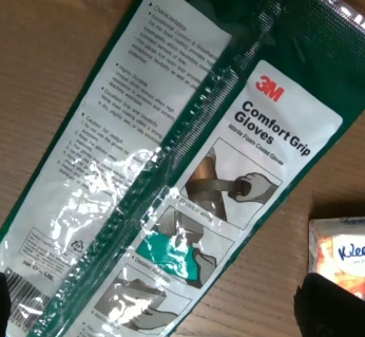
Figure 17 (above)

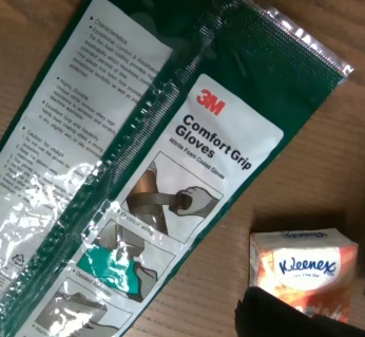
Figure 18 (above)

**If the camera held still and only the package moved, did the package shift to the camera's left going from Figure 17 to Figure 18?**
yes

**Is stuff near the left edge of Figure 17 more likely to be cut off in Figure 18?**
yes

